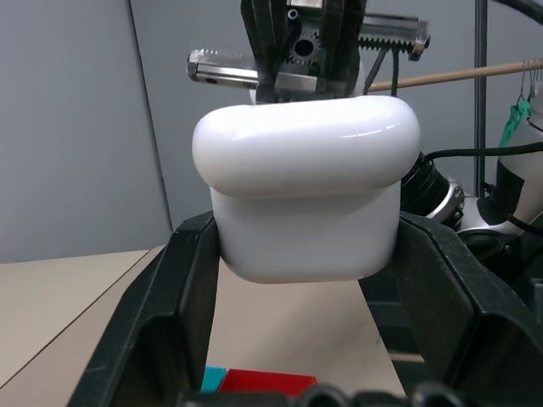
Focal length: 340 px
What is the depth value of point (348, 160)?
Answer:
Approx. 2.8 inches.
Along the viewing direction, how far away is point (333, 207)?
Answer:
Approx. 3.3 inches.
Depth reading at point (484, 347)?
Answer:
Approx. 2.4 inches.
Point (259, 53) — depth?
Answer:
Approx. 5.7 inches.
